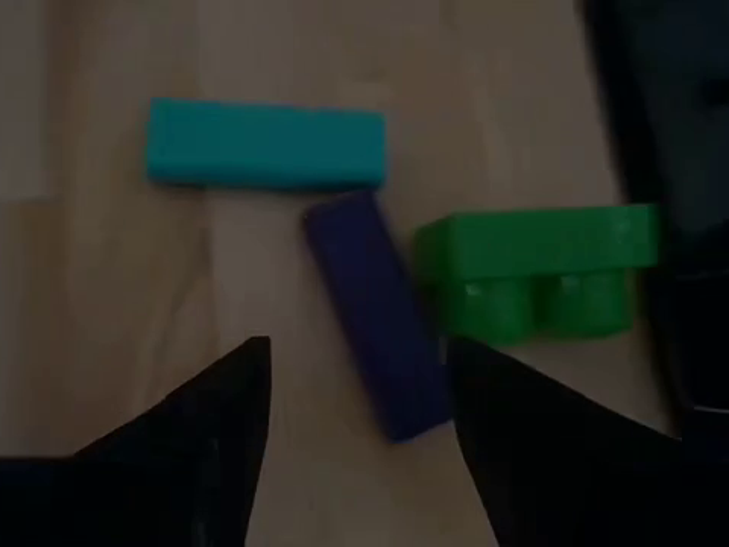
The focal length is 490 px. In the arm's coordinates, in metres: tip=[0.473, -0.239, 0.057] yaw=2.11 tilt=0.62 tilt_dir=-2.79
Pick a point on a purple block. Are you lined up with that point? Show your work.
Purple block: at (374, 310)
Where the gripper would land, going straight down: (332, 377)
Error right in the image ≈ 0.010 m
Error up in the image ≈ 0.019 m
Image right, in the arm's axes = (cos(yaw), sin(yaw)) = (cos(2.11), sin(2.11)) = (-0.513, 0.858)
Image up, in the arm's axes = (-sin(yaw), cos(yaw)) = (-0.858, -0.513)
Move = error right × image right + error up × image up = 0.010 × (-0.513, 0.858) + 0.019 × (-0.858, -0.513) = (-0.021, -0.001) m
Target = tip + move = (0.473, -0.239) + (-0.021, -0.001) = (0.452, -0.240) m
Distance to move = √((-0.021)² + (-0.001)²) = 0.021 m
Lined up (within 0.02 m)? 0.021 ≥ 0.02, so no
